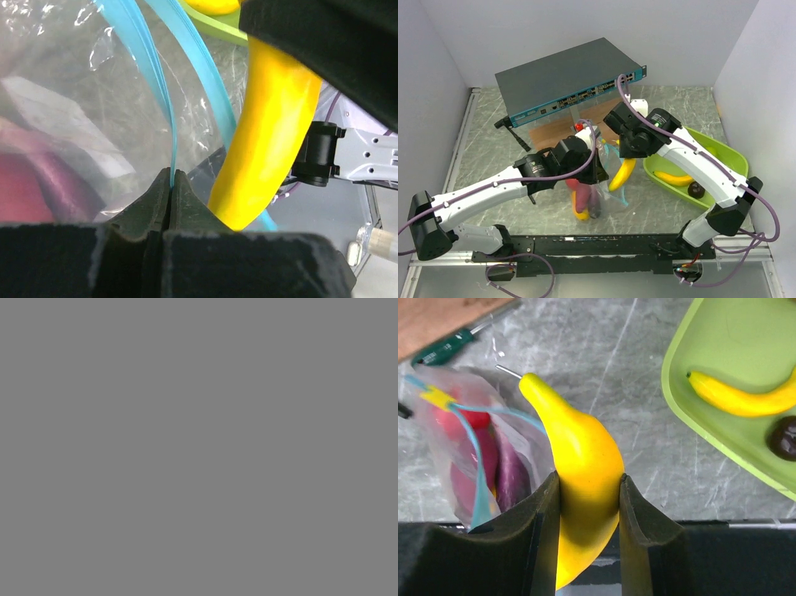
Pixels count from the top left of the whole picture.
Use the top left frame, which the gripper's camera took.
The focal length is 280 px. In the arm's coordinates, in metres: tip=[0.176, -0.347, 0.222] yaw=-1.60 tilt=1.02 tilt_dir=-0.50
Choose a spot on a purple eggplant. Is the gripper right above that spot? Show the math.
Purple eggplant: pixel (21, 187)
Spot straight below the gripper: (71, 153)
Offset right in the picture ≈ -0.051 m
Offset up in the picture ≈ -0.031 m
Picture right, in the arm's axes = (cos(yaw), sin(yaw)) = (cos(-1.60), sin(-1.60)) = (-0.029, -1.000)
Picture up, in the arm's axes = (-sin(yaw), cos(yaw)) = (1.000, -0.029)
Move = offset right · picture right + offset up · picture up = -0.051 · (-0.029, -1.000) + (-0.031) · (1.000, -0.029) = (-0.030, 0.052) m
Goal = tip + move = (0.176, -0.347) + (-0.030, 0.052) = (0.146, -0.295) m
Distance to move = √((-0.030)² + 0.052²) = 0.060 m
Lined up (within 0.02 m)? 0.060 ≥ 0.02, so no
